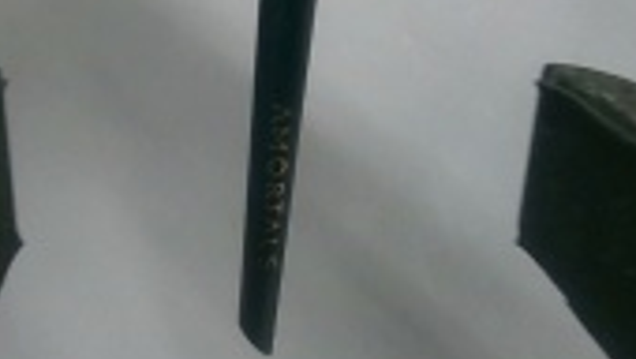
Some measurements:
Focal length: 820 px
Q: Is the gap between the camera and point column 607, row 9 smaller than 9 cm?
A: no
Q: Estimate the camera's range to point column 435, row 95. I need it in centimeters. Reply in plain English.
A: In camera coordinates, point column 435, row 95 has a depth of 17 cm.
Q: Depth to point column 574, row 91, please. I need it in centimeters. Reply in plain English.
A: Point column 574, row 91 has a depth from the camera of 10 cm.
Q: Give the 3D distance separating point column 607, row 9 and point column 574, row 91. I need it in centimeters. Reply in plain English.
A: The straight-line distance between point column 607, row 9 and point column 574, row 91 is 9 cm.
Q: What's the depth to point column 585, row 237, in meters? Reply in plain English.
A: From where the picture was taken, point column 585, row 237 is about 0.10 m away.
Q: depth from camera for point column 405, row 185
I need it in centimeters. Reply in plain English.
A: The range from the camera to point column 405, row 185 is 16 cm.
